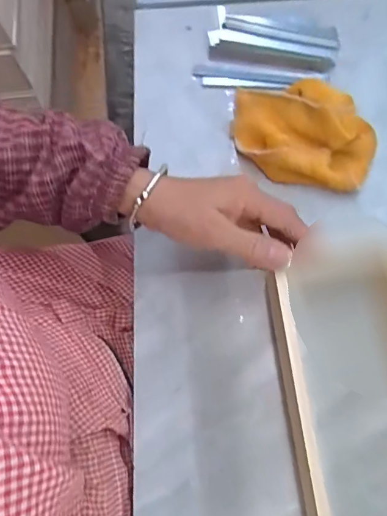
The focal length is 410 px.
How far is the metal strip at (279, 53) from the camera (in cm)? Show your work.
Opposite edges: (208, 42), (334, 59)
True size: about 13.3 cm
Size in pixels = sqrt((334 - 208)^2 + (59 - 42)^2) = 127 px
Distance from the camera = focal length * true size / size in pixels = 410 * 13.3 / 127 = 42.9 cm
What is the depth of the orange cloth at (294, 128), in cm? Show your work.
Opposite edges: (230, 135), (375, 135)
True size: about 13.6 cm
Size in pixels = 375 - 230 = 145 px
Distance from the camera = focal length * true size / size in pixels = 410 * 13.6 / 145 = 38.5 cm
